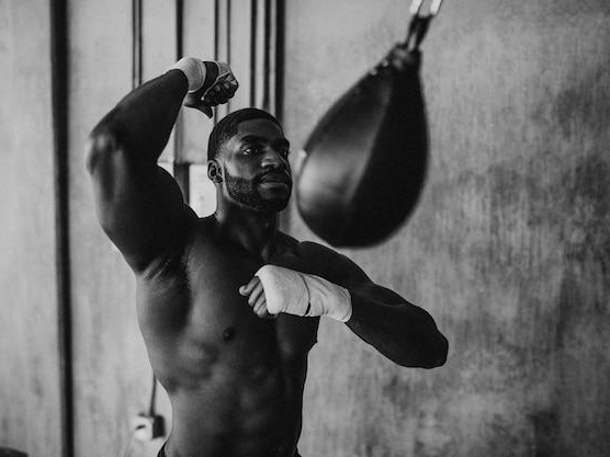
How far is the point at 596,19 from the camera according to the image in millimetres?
1661

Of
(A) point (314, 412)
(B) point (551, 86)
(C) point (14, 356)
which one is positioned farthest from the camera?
(C) point (14, 356)

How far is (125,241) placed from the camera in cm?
113

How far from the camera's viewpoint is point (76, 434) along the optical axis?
101 inches

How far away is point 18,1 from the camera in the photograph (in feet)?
7.86

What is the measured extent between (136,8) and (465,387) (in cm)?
205

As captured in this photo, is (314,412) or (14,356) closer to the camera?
(314,412)

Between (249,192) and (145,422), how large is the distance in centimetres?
150

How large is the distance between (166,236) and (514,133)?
1241mm

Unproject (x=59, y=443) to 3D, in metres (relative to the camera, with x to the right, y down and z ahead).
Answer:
(-1.19, 1.05, 2.55)

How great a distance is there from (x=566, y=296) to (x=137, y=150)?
1.48 m

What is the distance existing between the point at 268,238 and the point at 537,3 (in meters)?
1.23

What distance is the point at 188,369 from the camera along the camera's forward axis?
1.27 metres

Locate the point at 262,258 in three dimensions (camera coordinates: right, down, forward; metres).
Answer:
(-0.11, 0.08, 1.41)

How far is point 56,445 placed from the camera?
2.56 metres

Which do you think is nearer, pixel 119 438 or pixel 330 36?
pixel 330 36

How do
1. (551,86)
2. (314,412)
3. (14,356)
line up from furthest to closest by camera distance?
(14,356), (314,412), (551,86)

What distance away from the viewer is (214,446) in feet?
4.21

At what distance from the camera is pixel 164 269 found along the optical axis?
49.6 inches

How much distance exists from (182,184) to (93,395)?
1143mm

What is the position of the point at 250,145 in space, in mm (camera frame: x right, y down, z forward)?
(-138, -212, 1317)

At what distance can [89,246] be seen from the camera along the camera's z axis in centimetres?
243
